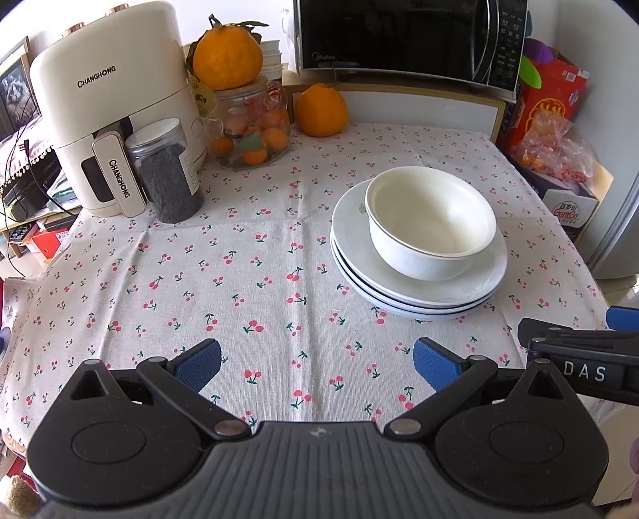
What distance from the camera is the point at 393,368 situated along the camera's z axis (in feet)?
0.731

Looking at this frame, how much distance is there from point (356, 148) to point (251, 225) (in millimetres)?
240

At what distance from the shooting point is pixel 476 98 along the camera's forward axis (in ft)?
1.635

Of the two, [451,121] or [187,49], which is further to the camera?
[451,121]

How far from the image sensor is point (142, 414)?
0.057 metres

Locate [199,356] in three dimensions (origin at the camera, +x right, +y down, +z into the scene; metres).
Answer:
(-0.047, 0.034, 0.109)

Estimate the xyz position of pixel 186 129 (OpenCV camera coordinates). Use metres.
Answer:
(-0.176, -0.192, 0.341)

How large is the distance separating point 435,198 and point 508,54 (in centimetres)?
45.3

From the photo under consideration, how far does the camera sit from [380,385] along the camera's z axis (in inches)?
8.41

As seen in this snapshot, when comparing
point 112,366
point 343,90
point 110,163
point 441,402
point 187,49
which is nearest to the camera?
point 441,402

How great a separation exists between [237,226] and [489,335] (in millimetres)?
291

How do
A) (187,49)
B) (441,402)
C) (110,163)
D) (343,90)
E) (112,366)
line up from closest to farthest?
(441,402) < (112,366) < (110,163) < (187,49) < (343,90)

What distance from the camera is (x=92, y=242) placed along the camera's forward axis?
335 mm

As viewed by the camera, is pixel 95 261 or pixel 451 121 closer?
pixel 95 261

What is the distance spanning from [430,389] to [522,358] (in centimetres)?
10.0

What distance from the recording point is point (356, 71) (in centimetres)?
50.7

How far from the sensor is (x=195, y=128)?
350 mm

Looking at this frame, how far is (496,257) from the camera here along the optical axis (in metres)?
0.243

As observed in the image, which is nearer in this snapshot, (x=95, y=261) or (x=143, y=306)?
(x=143, y=306)

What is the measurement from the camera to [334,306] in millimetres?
264

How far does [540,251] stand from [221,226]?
15.91 inches

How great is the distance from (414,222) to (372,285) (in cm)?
8.6

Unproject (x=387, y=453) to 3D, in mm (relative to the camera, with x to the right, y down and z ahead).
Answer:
(14, 37, 50)
